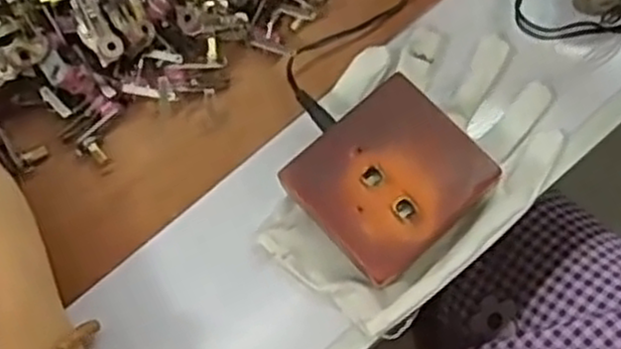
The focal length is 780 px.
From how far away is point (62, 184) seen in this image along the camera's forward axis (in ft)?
1.411

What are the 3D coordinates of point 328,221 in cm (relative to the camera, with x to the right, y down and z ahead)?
(0.9, 2.3, 37.7)

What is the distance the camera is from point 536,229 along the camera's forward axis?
0.555m

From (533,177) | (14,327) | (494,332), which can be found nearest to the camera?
(14,327)

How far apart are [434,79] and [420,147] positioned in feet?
0.200

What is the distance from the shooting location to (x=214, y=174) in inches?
16.89

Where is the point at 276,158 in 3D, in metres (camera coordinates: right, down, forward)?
(-0.018, -0.009, 0.429)

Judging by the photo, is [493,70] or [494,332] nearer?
[493,70]

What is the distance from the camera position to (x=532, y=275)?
539 mm

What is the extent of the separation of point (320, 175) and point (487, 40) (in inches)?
5.16

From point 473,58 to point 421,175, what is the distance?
0.300 feet

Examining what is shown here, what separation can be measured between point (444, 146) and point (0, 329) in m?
0.221

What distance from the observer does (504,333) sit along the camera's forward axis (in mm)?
534

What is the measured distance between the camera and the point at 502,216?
400 millimetres

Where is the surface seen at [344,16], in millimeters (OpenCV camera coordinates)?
(20, -90, 443)

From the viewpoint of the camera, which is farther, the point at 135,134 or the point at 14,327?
the point at 135,134

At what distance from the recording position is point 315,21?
444mm

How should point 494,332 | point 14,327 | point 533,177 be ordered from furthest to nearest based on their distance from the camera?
point 494,332
point 533,177
point 14,327

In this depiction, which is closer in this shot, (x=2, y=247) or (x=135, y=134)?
(x=2, y=247)

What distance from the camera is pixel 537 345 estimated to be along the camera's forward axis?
508mm

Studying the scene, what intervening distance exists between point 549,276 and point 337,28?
0.234m

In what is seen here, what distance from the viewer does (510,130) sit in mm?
414

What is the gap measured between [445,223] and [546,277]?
0.195m
